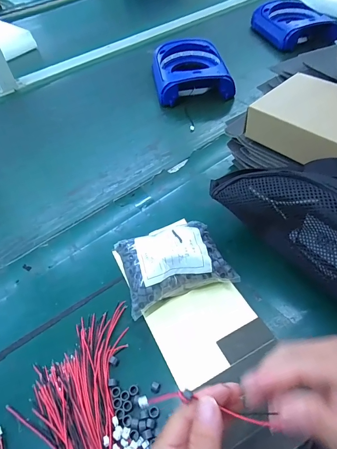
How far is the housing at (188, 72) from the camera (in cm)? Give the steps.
Edge pixels: (152, 72), (229, 73)
Physical size ≈ 18.6 cm
Size in pixels = sqrt((229 - 152)^2 + (73 - 72)^2) = 77 px
Focal length ≈ 310 px
Depth = focal length * physical size / size in pixels = 310 * 18.6 / 77 = 74.9 cm
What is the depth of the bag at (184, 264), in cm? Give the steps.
Edge pixels: (131, 315), (238, 274)
Physical size ≈ 15.1 cm
Size in pixels = sqrt((238 - 131)^2 + (315 - 274)^2) = 115 px
Depth = focal length * physical size / size in pixels = 310 * 15.1 / 115 = 40.7 cm
